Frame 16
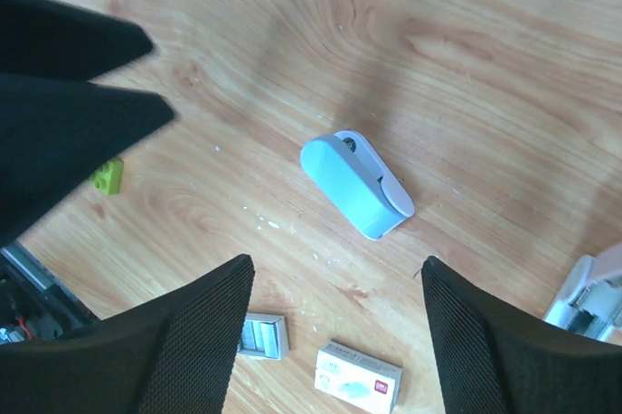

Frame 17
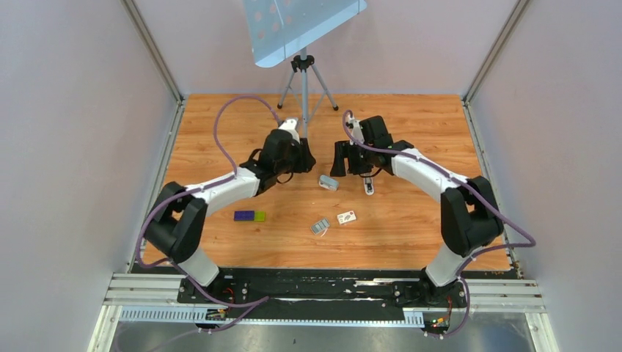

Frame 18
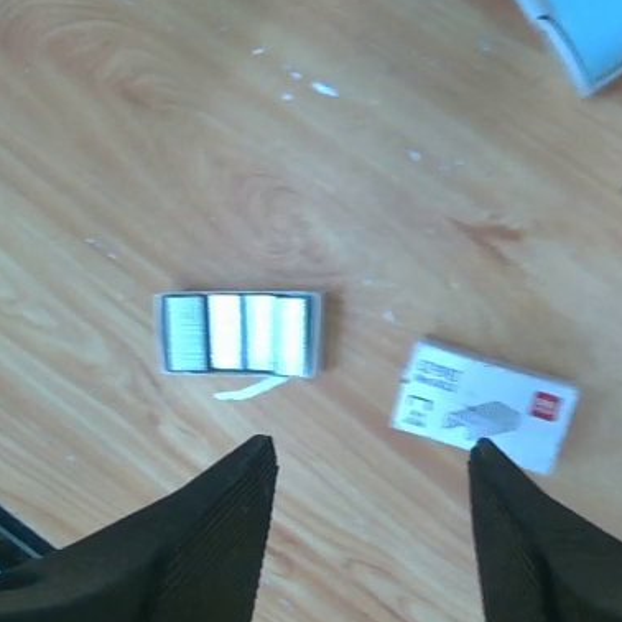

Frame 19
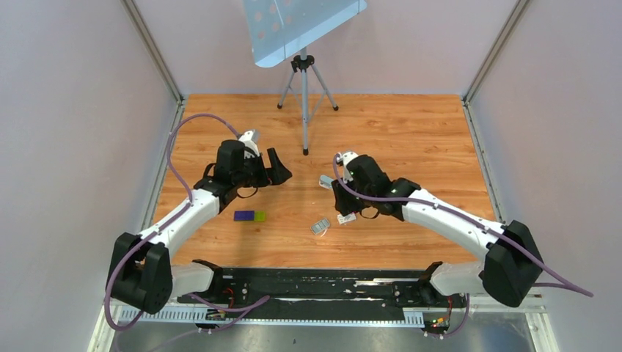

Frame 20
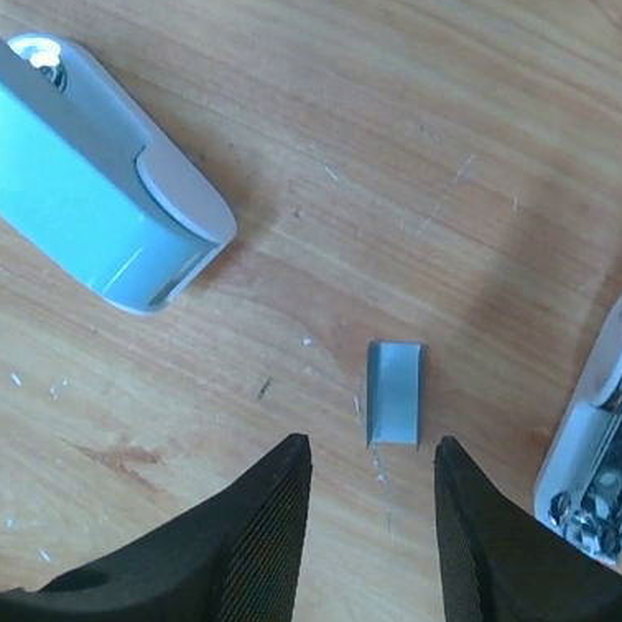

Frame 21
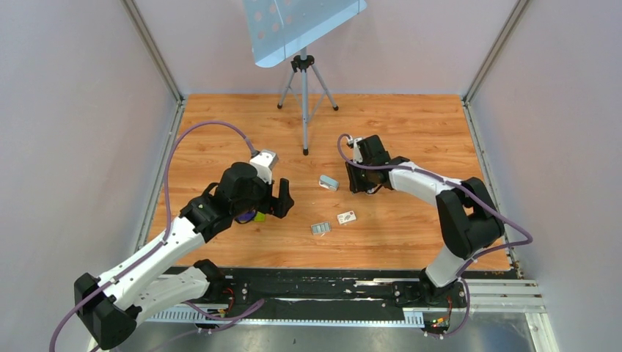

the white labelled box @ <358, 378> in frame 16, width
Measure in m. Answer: ~0.034 m
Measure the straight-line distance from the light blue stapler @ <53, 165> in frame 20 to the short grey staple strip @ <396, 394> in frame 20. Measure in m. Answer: ~0.088 m
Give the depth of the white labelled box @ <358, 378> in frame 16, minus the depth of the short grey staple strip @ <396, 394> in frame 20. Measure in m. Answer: 0.076 m
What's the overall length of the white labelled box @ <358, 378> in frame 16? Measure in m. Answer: ~0.057 m
